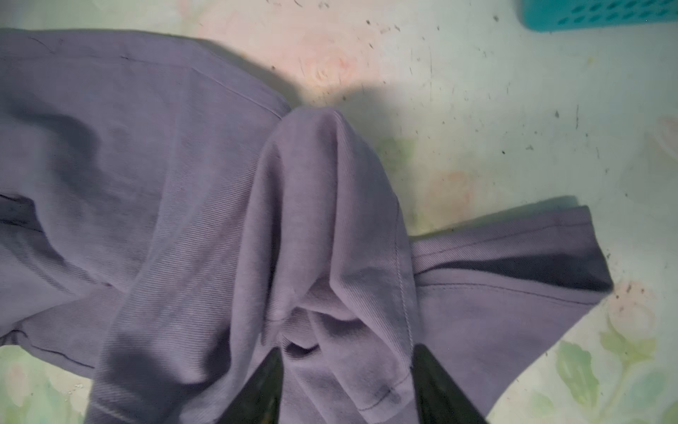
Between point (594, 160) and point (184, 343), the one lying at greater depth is point (594, 160).
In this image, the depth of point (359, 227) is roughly 16cm.
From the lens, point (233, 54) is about 24cm away.
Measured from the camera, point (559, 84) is 20cm away.
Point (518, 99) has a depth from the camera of 20cm.
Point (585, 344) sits 19cm from the camera.
